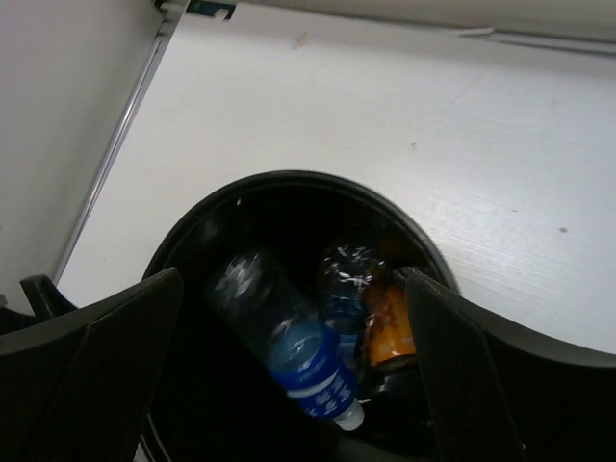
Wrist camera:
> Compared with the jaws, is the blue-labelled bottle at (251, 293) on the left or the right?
Left.
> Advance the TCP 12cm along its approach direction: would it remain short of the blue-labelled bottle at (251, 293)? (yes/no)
No.
